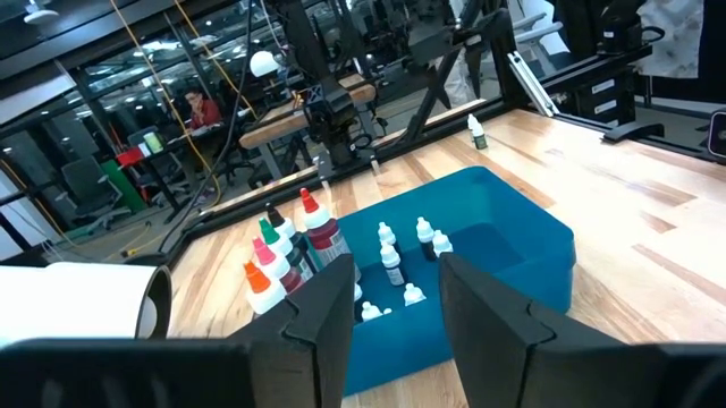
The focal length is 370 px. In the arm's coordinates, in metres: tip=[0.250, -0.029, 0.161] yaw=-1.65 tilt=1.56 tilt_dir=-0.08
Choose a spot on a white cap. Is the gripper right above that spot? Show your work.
White cap: at (439, 239)
Spot straight below the gripper: below the picture
Offset right in the picture ≈ 0.024 m
Offset up in the picture ≈ 0.254 m
Picture right, in the arm's axes = (cos(yaw), sin(yaw)) = (cos(-1.65), sin(-1.65)) = (-0.079, -0.997)
Picture up, in the arm's axes = (-sin(yaw), cos(yaw)) = (0.997, -0.079)
Move = offset right * picture right + offset up * picture up = 0.024 * (-0.079, -0.997) + 0.254 * (0.997, -0.079) = (0.251, -0.044) m
Goal = tip + move = (0.250, -0.029) + (0.251, -0.044) = (0.501, -0.073) m
Distance to move = sqrt(0.251^2 + (-0.044)^2) = 0.255 m
Lined up (within 0.02 m)? 0.255 >= 0.02, so no
